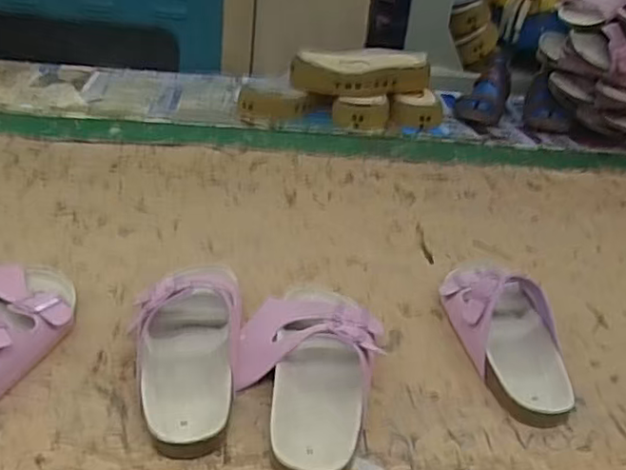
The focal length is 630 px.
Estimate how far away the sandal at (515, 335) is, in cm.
62.2
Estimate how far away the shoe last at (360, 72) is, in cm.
125.9
